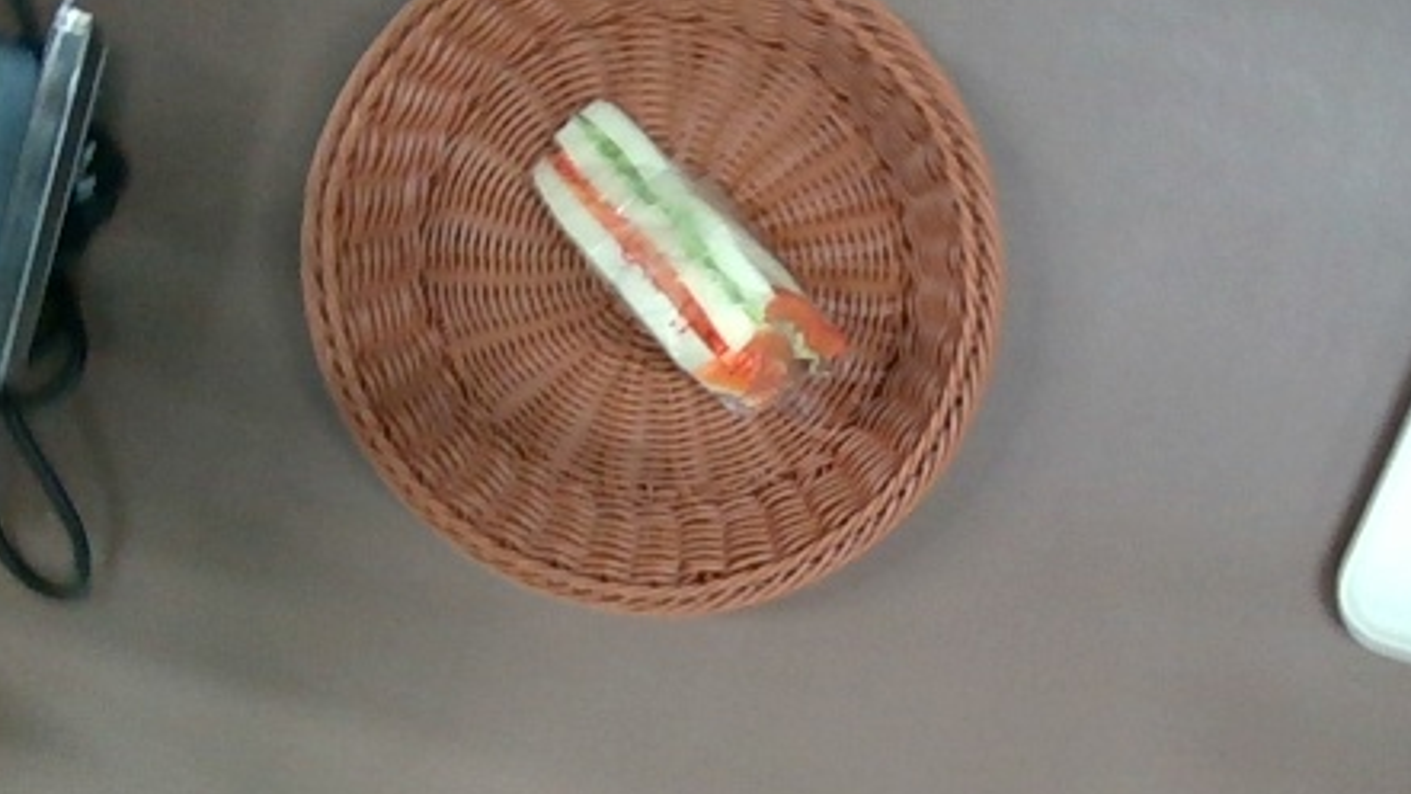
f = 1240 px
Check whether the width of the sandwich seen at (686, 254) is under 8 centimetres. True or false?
True

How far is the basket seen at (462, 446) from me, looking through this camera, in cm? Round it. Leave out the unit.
57

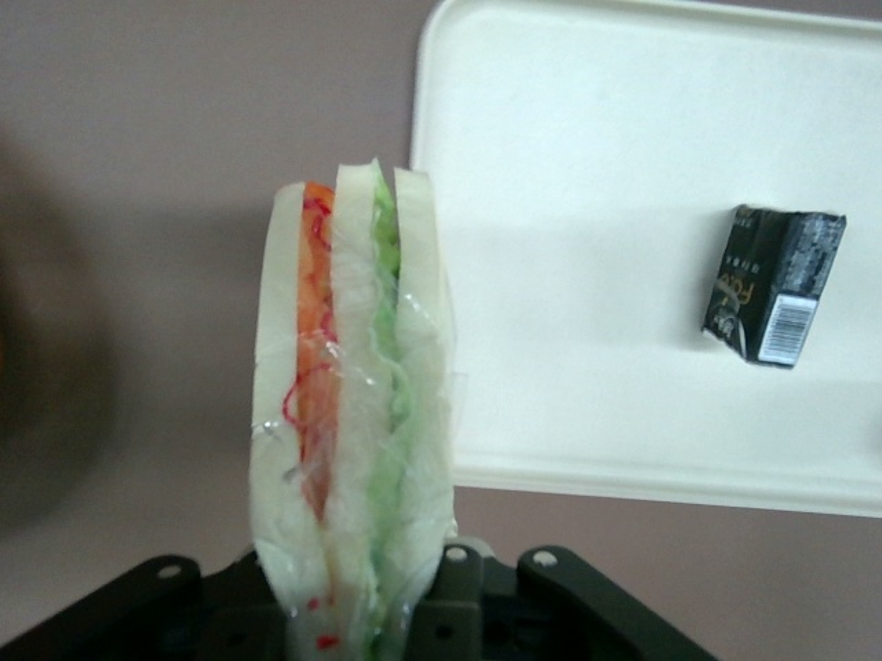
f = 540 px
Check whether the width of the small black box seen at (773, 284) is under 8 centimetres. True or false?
True

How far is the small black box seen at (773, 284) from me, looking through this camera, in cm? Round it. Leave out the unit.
25

